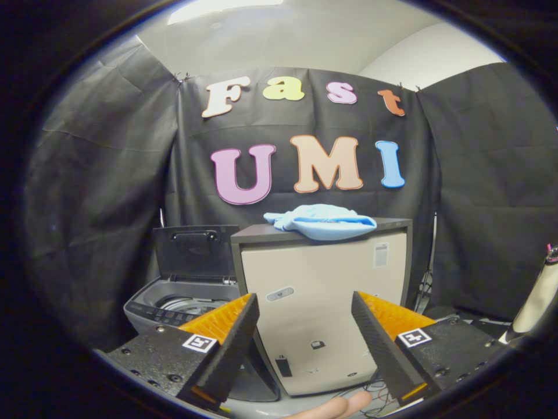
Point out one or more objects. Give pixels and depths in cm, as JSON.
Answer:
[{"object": "beige cabinet", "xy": [325, 303], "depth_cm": 33.2}, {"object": "small grey top-loading washing machine", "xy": [180, 305], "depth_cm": 57.1}]

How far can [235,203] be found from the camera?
84.6cm

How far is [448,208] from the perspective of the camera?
0.809m

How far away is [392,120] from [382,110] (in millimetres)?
89

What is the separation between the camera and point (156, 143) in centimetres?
70.9

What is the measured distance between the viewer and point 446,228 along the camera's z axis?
84.1 cm

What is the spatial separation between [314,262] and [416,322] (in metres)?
0.267

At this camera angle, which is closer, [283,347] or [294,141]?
[283,347]

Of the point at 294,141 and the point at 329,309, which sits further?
the point at 294,141

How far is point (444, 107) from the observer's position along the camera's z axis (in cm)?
69.9

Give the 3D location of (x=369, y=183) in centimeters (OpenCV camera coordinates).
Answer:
(43.2, -14.9, 84.1)

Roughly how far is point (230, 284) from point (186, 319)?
26.4cm

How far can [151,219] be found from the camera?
710 mm

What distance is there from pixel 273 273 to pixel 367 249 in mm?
189

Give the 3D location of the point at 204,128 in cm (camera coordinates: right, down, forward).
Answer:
(-39.4, -46.9, 83.8)

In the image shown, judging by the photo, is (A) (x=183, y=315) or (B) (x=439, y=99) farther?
(B) (x=439, y=99)

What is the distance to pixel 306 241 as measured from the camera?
33.1 cm

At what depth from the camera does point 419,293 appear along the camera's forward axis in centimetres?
93.4
